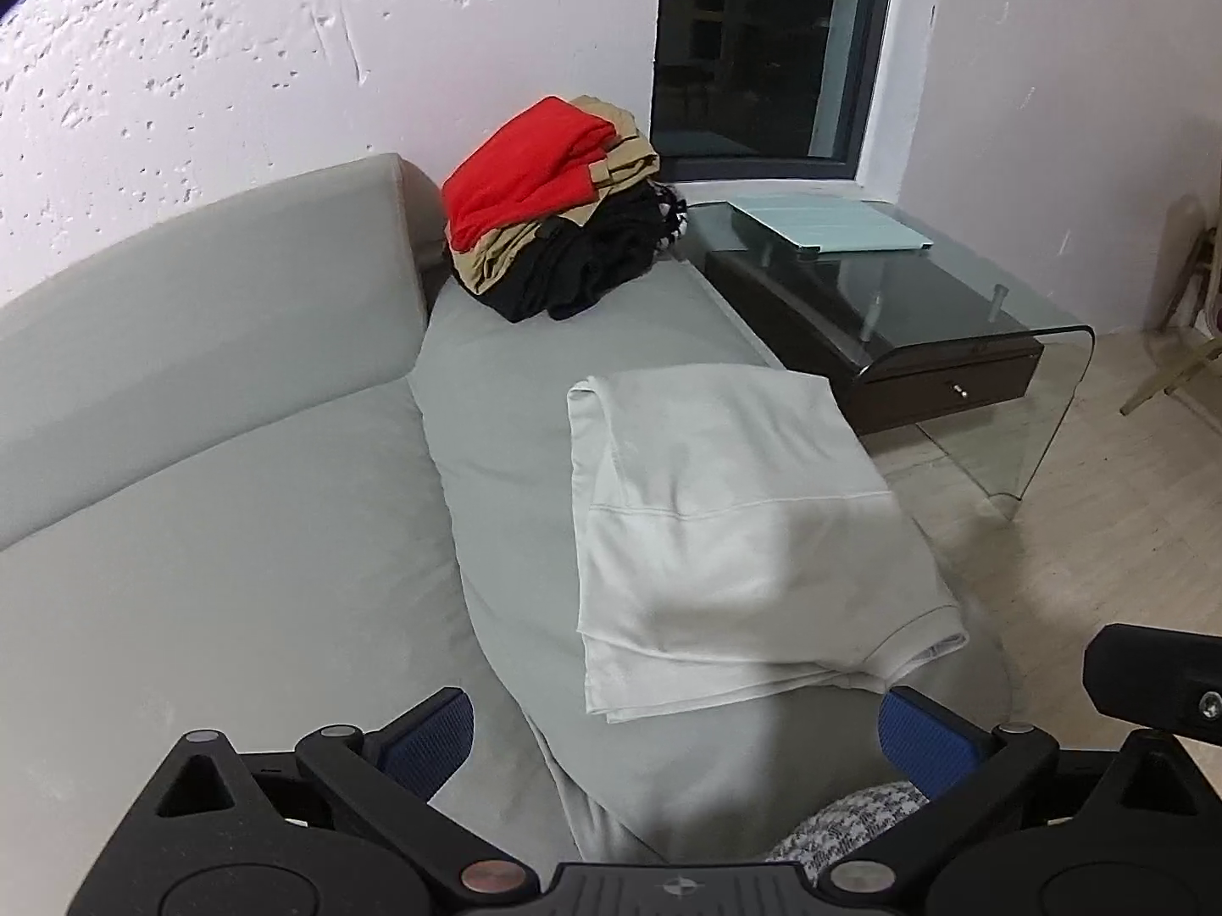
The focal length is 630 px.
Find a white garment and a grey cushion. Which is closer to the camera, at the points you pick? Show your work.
White garment: at (751, 558), depth ~ 35.0 cm
Grey cushion: at (280, 298), depth ~ 52.2 cm
Compare the depths: 35.0 < 52.2
Closer to the camera: white garment
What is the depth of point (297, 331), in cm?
54.5
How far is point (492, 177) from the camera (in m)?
0.513
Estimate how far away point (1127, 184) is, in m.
1.106
